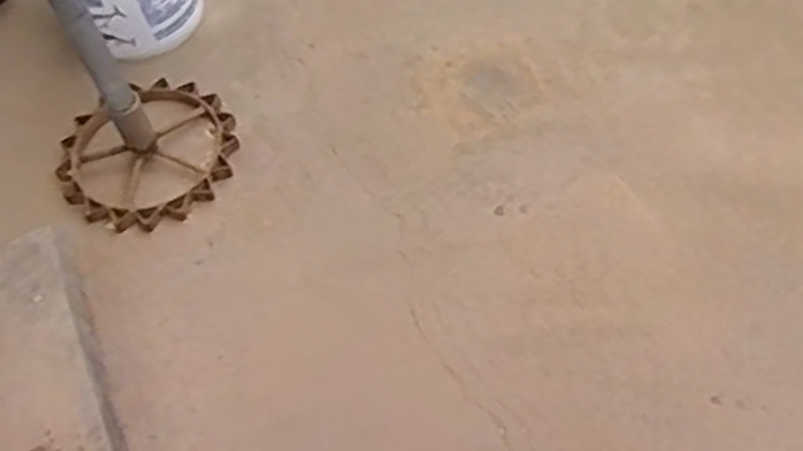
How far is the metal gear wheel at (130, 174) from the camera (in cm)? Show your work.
Endpoints: (60, 148), (239, 148)
Physical size ~ 32.5 cm
Size in the image = 239 - 60 = 179 px
Focal length ~ 830 px
Distance = focal length * physical size / size in the image = 830 * 32.5 / 179 = 150.7 cm
